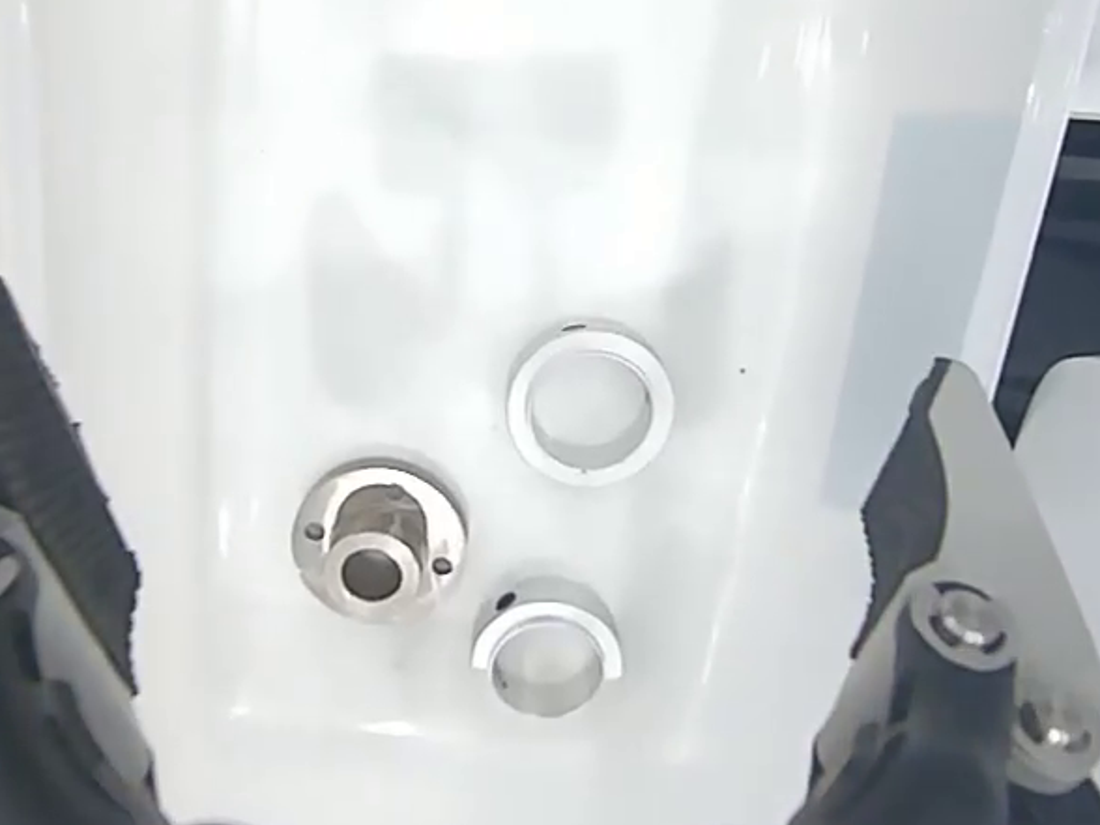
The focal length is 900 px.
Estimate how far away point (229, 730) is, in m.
0.315
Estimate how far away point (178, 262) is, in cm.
27.1
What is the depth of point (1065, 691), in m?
0.080
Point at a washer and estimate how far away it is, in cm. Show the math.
Position in the image: (582, 345)
Edges: (589, 320), (589, 485)
Size in the image = 485 - 320 = 165 px
Physical size ≈ 5.0 cm
Distance = focal length × physical size / size in the image = 900 × 5.0 / 165 = 27.3 cm
